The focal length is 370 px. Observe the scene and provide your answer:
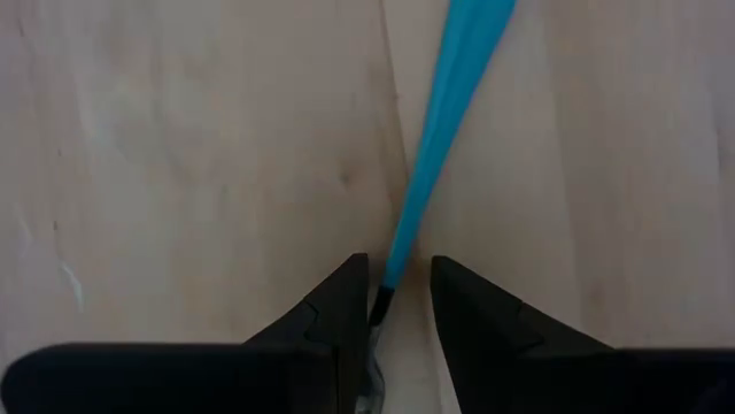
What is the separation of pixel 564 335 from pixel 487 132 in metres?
0.067

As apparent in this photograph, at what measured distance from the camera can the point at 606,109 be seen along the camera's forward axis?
0.113 metres

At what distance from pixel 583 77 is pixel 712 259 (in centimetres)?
7.1

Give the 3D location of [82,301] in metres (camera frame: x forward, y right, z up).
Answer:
(0.110, -0.086, -0.027)

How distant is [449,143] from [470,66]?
0.023 m

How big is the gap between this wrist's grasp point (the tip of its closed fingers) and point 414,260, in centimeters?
0.6

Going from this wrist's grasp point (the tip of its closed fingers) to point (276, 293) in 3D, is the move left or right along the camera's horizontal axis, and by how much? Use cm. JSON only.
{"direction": "left", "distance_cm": 3.8}

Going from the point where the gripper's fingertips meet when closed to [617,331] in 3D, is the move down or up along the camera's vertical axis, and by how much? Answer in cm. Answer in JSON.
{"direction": "down", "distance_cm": 1.9}

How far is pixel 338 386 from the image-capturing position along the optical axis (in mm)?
62

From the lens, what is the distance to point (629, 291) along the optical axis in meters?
0.116

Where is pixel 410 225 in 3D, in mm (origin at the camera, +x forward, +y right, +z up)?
(109, 12, -5)

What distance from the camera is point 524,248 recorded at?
0.114 metres

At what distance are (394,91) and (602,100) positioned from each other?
6.4cm

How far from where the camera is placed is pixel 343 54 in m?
0.110

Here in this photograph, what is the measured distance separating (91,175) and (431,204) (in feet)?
0.332

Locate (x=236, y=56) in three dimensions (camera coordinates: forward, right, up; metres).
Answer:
(0.109, -0.039, 0.045)

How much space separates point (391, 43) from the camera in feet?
0.360

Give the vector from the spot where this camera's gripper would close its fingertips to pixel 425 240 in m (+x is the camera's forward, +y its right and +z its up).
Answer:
(0.002, 0.007, 0.010)

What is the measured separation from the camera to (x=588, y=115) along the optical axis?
113 millimetres

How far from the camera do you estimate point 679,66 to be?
0.373 ft

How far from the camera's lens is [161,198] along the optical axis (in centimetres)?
11.0
